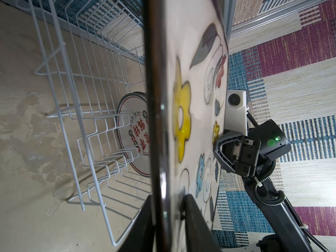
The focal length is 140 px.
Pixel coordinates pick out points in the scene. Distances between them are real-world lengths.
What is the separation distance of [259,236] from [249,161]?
2.454ft

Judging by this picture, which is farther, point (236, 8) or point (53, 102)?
point (236, 8)

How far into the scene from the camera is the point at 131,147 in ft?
1.309

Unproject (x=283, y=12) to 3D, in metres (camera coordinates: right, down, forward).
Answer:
(0.455, -0.418, 0.532)

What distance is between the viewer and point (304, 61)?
0.547 m

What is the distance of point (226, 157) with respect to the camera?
247 millimetres

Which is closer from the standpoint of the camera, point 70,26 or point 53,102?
point 53,102

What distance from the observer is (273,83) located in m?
0.596

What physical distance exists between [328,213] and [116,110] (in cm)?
96.0

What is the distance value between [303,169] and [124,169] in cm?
74.8

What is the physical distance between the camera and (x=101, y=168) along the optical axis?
35.4 cm

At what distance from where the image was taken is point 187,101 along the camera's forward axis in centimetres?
8.1

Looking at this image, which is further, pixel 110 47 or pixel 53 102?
pixel 110 47

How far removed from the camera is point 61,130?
0.934ft

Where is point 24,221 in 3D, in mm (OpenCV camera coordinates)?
(-212, 134, 218)

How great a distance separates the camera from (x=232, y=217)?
757mm

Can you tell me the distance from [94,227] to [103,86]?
32.6 cm
